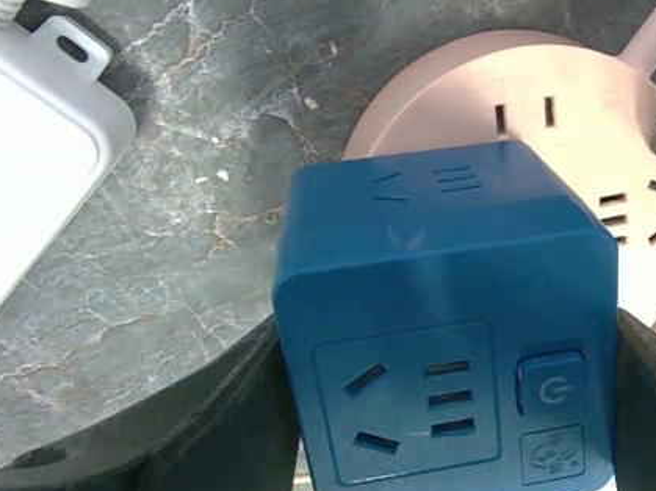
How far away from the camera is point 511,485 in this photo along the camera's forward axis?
0.127m

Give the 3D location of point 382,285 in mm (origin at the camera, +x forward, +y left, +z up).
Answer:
(111, -9, -6)

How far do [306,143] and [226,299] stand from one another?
54mm

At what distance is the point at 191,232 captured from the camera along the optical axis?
0.664ft

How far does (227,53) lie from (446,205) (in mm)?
86

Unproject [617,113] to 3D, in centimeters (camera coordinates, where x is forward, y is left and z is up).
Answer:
(16.0, -7.3, 3.3)

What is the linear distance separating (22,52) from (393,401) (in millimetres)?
112

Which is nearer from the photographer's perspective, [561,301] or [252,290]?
[561,301]

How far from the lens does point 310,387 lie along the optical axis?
11.8 centimetres

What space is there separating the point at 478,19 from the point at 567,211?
8.6 cm

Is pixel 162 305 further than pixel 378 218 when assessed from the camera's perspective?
Yes

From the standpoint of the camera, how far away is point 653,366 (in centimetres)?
9.9

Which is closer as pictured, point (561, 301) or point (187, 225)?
point (561, 301)

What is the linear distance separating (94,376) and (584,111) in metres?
0.162

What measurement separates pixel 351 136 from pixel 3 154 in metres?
0.080

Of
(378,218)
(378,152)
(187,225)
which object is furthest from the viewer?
(187,225)

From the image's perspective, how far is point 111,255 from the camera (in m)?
0.204

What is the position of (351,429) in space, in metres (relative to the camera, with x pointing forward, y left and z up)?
(0.122, -0.005, -0.033)

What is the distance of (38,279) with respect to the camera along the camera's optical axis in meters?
0.206

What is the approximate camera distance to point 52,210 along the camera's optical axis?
0.166 m

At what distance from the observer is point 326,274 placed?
0.110 metres

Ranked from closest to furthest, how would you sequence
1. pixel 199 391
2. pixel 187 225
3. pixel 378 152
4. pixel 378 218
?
pixel 199 391 → pixel 378 218 → pixel 378 152 → pixel 187 225

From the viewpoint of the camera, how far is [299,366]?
0.384 feet
